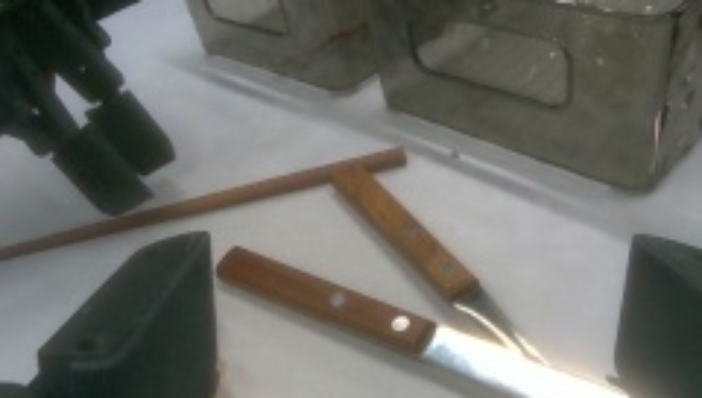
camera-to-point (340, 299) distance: 22.9 centimetres.
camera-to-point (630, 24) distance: 21.4 centimetres.
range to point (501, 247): 24.9 centimetres.
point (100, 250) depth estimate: 30.4 centimetres.
